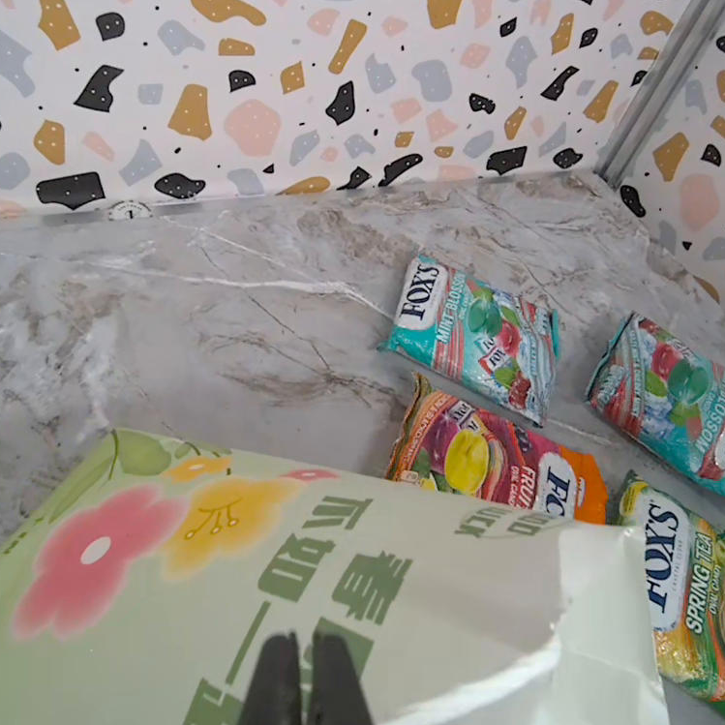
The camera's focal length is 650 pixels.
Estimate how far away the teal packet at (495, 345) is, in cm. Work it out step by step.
Real size: about 14.1 cm
Edge pixels: (399, 303), (553, 371)
Apparent size = sqrt((553 - 399)^2 + (371 - 303)^2) = 168 px
Depth = focal length * real size / apparent size = 650 * 14.1 / 168 = 54.6 cm
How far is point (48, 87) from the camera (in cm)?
52.4
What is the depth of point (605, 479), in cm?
51.7
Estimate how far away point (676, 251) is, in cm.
80.8
